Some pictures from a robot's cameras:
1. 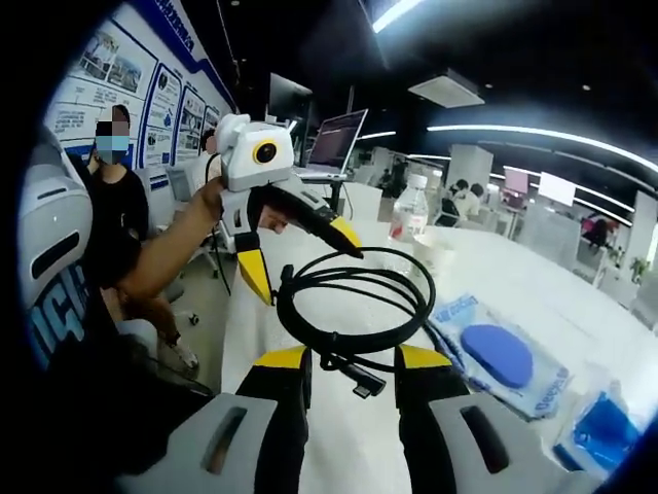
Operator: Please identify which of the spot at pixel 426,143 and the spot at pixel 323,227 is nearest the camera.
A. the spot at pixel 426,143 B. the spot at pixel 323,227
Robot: B.
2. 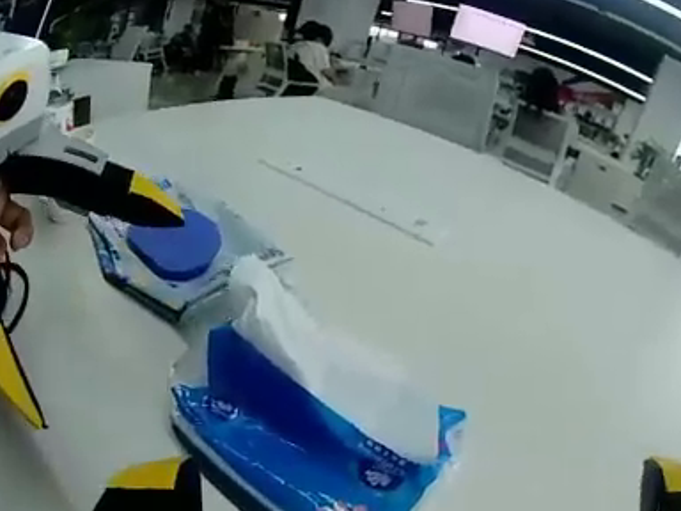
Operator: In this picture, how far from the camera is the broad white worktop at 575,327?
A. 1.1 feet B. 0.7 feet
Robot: A.
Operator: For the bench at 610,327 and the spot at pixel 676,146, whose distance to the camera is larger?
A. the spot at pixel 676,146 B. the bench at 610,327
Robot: A.
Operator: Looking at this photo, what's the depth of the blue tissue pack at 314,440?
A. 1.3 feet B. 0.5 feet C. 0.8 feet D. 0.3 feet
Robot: B.
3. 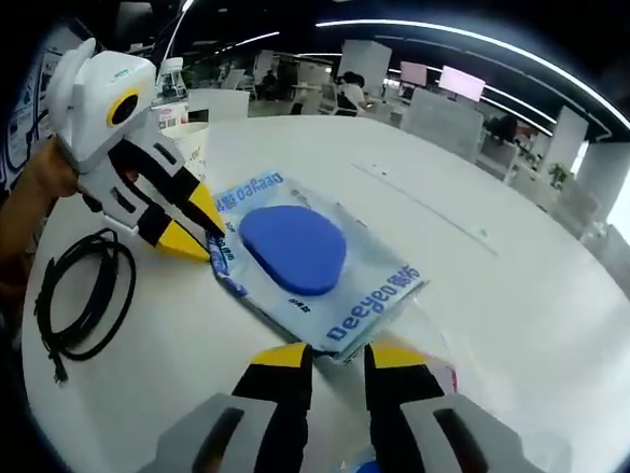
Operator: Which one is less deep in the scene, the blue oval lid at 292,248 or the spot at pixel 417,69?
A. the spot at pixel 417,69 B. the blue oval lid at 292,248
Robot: B.
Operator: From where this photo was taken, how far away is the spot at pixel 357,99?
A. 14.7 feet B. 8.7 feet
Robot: B.
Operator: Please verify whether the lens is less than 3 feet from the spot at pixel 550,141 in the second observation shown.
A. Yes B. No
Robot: B.
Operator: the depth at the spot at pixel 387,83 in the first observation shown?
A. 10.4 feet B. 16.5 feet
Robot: A.
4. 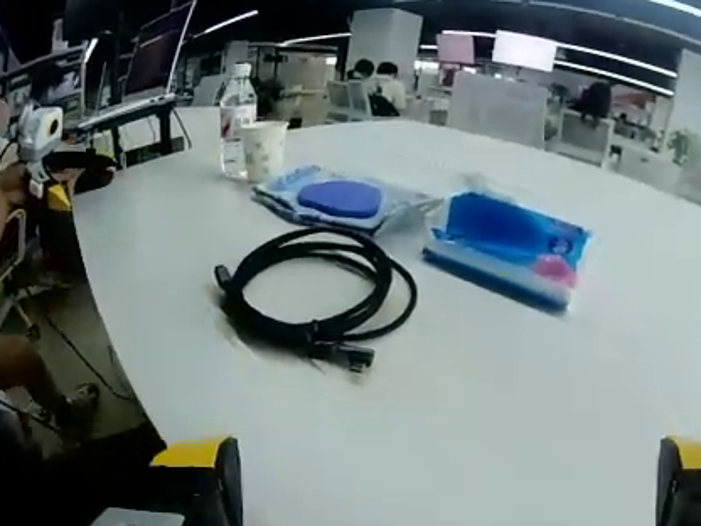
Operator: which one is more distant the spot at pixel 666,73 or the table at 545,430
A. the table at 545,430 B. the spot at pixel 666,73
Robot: B.
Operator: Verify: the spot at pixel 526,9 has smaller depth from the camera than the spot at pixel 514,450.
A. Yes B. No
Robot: B.
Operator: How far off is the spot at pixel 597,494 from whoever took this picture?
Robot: 0.4 feet
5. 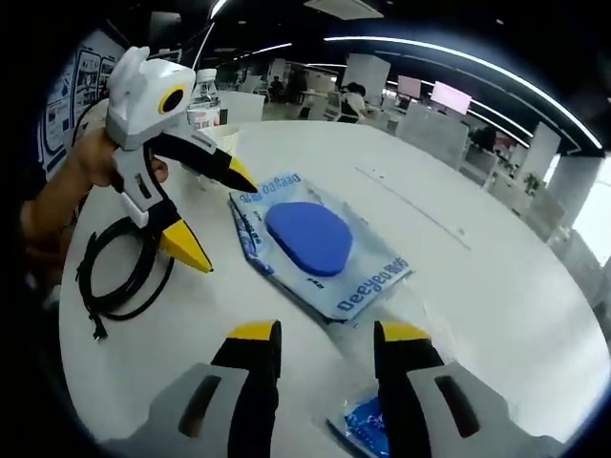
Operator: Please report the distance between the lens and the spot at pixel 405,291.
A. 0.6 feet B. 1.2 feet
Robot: A.
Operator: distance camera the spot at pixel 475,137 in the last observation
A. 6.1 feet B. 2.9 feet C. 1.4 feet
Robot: A.
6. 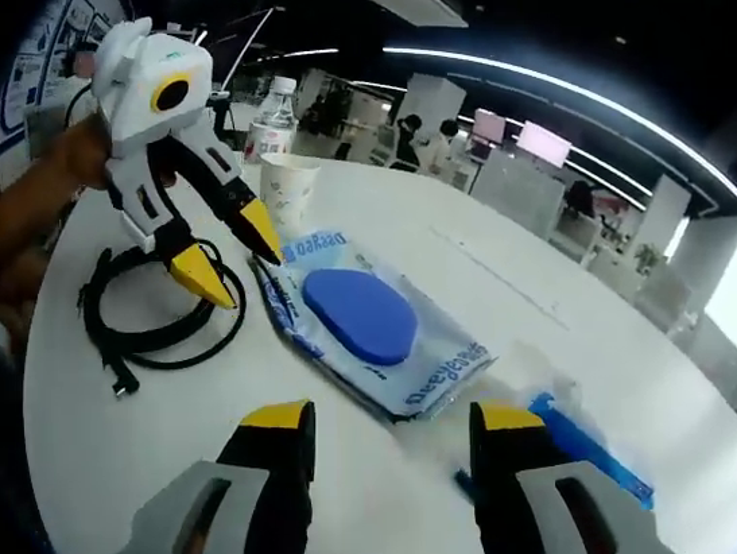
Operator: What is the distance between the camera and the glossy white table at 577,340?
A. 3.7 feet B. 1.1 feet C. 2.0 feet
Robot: B.
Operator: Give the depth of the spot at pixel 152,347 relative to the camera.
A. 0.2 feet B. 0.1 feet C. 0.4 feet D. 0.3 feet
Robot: C.
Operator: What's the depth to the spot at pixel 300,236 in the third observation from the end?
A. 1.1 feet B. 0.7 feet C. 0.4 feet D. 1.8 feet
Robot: A.
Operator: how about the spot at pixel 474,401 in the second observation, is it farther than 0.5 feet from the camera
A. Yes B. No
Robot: A.
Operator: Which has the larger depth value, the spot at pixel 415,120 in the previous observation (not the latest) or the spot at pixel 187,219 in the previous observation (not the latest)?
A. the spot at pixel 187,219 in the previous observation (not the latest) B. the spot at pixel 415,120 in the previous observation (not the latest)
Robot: B.
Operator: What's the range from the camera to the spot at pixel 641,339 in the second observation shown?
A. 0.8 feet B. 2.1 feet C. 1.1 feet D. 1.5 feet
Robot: C.
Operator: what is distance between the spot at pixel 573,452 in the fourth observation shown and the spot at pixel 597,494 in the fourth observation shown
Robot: 0.1 feet
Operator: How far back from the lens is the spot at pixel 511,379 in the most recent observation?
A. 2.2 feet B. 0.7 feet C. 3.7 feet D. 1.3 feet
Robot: B.
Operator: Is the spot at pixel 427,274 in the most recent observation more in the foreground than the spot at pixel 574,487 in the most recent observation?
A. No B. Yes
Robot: A.
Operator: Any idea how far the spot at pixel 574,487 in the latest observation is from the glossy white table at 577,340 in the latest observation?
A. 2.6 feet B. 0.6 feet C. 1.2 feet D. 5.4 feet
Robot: C.
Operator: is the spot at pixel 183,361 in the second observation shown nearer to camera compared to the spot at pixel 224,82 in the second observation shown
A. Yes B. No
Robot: A.
